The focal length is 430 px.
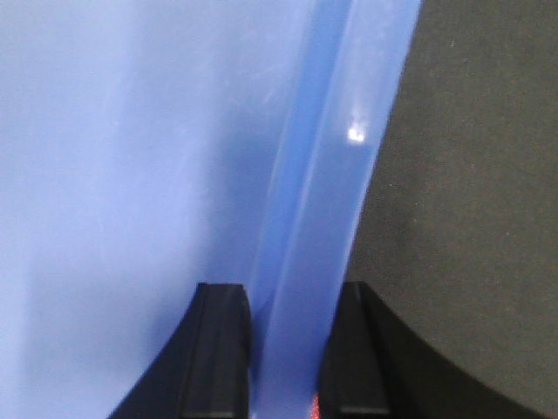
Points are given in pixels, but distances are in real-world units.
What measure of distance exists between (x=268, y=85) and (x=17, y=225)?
0.10m

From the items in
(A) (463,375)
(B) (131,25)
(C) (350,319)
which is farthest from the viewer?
(B) (131,25)

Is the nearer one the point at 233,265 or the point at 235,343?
the point at 235,343

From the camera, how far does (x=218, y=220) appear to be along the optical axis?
0.15m

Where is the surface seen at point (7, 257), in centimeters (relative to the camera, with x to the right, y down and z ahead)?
(-9.2, 2.2, 14.7)

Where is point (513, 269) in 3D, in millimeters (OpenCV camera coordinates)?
(150, 48, 275)

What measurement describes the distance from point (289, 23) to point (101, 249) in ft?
0.33

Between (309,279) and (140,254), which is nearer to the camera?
(309,279)

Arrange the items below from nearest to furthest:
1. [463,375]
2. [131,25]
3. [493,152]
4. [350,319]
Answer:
1. [463,375]
2. [350,319]
3. [131,25]
4. [493,152]

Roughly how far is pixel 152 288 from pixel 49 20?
9.3 centimetres

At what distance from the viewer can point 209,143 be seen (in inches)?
5.85

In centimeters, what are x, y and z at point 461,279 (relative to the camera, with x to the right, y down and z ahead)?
(11.6, 5.4, 27.3)

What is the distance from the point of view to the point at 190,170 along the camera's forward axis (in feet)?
0.49

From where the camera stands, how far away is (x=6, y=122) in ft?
0.47

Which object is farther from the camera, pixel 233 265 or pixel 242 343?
pixel 233 265

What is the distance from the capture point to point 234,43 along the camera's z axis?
14.4 centimetres

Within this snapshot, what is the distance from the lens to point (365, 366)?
0.257 ft

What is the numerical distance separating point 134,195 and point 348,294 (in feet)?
0.28

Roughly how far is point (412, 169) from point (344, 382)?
0.588 ft

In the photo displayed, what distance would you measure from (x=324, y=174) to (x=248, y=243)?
65mm

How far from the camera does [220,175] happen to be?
15.0 centimetres

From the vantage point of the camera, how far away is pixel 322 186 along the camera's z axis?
96 mm

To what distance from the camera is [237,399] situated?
0.228 feet
